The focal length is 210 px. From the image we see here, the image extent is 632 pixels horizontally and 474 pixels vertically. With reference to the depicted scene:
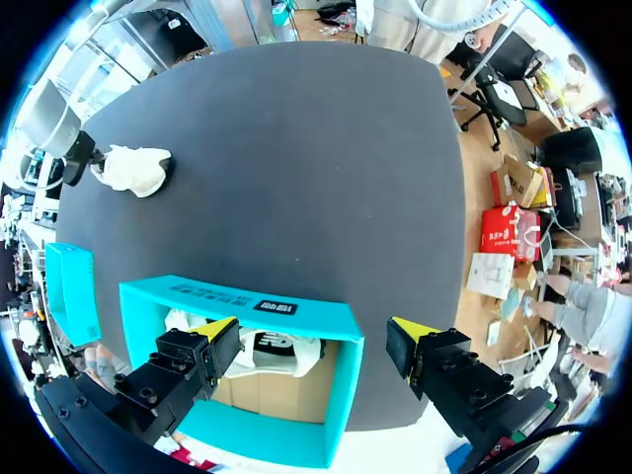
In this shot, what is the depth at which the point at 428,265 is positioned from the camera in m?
0.342

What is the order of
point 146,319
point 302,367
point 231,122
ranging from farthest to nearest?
point 231,122 > point 146,319 > point 302,367

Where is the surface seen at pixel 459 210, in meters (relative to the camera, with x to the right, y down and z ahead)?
(0.291, -0.062, 0.343)

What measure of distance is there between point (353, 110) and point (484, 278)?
1.190 metres

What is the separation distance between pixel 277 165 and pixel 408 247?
27.7cm

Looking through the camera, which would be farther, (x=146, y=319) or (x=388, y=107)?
(x=388, y=107)

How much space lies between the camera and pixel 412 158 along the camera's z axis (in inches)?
13.79

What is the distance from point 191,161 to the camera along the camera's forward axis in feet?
1.206

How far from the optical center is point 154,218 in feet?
1.205

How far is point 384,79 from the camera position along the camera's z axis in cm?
35.8

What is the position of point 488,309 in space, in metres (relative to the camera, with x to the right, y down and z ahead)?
(1.241, 0.484, 1.047)

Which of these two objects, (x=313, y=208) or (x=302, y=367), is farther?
(x=313, y=208)

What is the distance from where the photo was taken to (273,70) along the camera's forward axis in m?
0.370

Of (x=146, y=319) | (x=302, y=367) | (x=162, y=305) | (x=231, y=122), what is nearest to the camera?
(x=302, y=367)

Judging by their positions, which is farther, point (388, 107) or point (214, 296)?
point (388, 107)

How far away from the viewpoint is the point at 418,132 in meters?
0.351

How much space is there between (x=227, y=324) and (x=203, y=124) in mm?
462

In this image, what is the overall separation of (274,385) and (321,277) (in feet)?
0.794

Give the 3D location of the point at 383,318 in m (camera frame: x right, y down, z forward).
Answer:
(0.124, 0.137, 0.342)

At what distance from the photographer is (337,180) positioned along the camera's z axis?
0.354 m

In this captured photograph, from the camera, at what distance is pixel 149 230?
36.7 centimetres

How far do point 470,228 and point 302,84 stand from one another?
4.190ft

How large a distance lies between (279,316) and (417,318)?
25.8 cm
